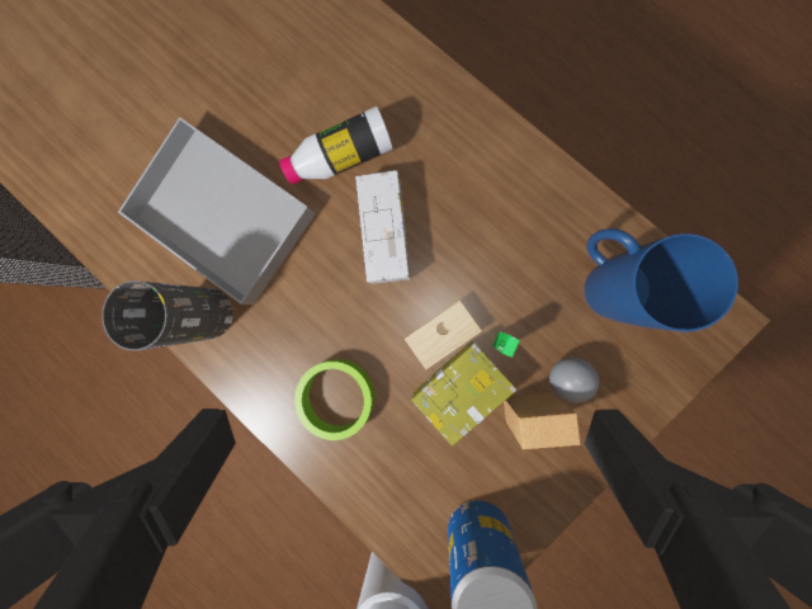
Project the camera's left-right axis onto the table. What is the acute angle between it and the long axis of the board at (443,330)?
35 degrees.
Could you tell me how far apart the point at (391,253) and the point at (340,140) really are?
13.7 cm.
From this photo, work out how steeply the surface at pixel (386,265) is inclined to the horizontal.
0 degrees.
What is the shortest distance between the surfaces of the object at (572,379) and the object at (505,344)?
5.6 cm.
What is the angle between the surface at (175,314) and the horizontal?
90 degrees.
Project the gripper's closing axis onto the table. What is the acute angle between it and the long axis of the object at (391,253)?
84 degrees.
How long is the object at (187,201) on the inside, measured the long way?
19.5 cm.
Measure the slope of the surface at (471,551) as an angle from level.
90 degrees.
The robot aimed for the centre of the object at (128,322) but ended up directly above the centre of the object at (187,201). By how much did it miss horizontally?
12.9 cm.
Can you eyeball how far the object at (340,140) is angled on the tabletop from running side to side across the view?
22 degrees.
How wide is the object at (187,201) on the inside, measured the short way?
13.7 cm.
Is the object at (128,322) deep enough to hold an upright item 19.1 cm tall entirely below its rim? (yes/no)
No.
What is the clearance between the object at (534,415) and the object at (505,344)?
5.6 cm.
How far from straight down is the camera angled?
5 degrees.
